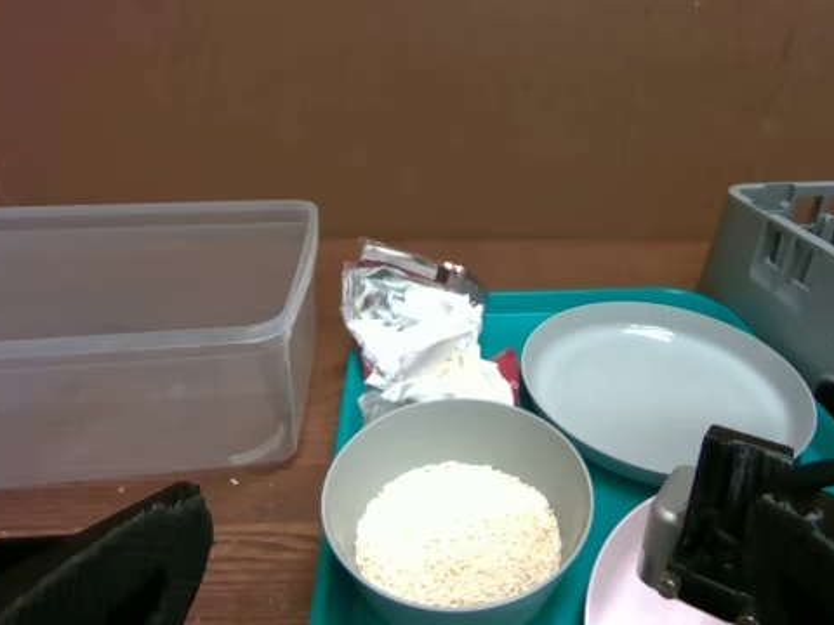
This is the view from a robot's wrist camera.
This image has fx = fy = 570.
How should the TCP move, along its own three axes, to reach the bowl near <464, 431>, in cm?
left 0.8 cm, then down 11.7 cm, then forward 17.4 cm
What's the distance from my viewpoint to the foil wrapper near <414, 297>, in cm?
about 38.9 cm
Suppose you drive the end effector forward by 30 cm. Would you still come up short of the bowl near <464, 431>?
nope
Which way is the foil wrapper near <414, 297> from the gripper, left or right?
left
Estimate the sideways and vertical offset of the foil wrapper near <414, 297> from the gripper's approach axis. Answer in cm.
left 4.6 cm, then down 8.9 cm
